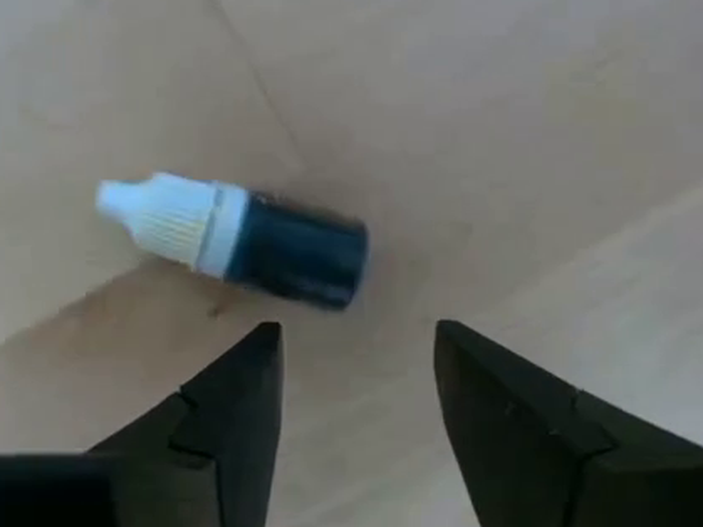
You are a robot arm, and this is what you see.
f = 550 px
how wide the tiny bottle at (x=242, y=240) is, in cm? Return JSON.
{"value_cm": 1.7}
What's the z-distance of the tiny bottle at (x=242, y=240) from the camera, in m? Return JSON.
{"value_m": 0.097}
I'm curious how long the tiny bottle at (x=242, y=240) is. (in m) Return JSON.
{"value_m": 0.052}
